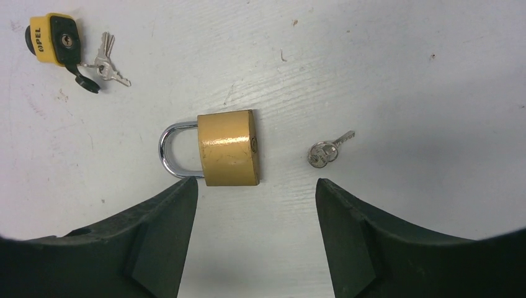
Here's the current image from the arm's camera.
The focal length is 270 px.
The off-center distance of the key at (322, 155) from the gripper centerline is 5.5 cm to the right.
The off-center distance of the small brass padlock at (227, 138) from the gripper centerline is 2.5 cm to the left.
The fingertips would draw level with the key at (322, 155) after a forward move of 5.9 cm.
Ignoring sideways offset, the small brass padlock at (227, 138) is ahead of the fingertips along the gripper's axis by 7.1 cm.
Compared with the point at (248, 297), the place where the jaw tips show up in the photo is higher.
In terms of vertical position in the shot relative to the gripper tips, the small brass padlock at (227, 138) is further up.
